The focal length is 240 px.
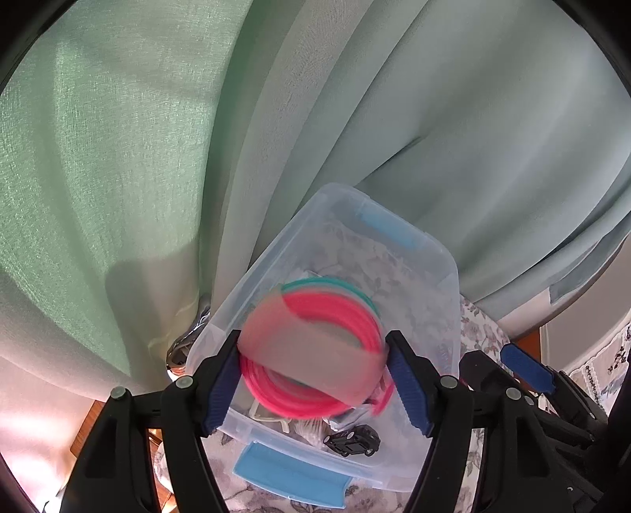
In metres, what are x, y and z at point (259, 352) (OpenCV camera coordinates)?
(-0.023, 0.034, 0.096)

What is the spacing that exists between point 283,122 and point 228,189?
94 mm

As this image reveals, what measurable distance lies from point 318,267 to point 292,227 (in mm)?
204

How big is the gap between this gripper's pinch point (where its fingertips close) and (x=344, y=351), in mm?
35

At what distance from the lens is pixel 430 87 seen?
24.2 cm

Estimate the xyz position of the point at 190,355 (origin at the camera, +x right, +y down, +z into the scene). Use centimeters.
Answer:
(-7.4, 5.1, 12.6)

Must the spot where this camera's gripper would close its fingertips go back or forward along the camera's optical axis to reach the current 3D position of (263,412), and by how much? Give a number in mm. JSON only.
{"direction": "forward", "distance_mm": 90}

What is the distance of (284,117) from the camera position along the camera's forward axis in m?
0.17

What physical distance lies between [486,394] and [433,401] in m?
0.03

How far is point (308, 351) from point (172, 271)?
0.28m

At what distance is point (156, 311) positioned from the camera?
13.16 inches

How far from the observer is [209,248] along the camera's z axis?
34.8 cm

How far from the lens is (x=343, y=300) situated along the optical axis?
11.1 centimetres

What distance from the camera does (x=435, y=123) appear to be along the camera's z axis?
0.28 m

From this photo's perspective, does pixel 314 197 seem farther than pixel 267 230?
No

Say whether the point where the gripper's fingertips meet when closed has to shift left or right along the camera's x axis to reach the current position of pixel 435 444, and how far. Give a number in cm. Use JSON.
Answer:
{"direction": "right", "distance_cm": 3.4}

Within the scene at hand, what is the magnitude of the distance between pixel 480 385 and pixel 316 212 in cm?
22.8

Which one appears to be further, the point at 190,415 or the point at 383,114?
the point at 383,114

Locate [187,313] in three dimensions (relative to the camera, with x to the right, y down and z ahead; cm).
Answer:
(-26.1, 8.6, 44.8)

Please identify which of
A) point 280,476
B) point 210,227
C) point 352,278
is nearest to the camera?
point 280,476

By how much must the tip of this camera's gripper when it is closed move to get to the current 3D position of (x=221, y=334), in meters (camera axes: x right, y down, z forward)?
(-0.059, 0.006, 0.013)

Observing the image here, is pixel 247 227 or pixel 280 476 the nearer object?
pixel 280 476

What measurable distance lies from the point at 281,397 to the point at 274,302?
0.04 meters

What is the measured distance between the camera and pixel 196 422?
0.200 ft

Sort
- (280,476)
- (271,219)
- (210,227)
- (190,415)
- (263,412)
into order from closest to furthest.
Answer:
1. (190,415)
2. (280,476)
3. (263,412)
4. (210,227)
5. (271,219)

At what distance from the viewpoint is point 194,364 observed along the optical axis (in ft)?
0.41

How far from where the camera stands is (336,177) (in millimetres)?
375
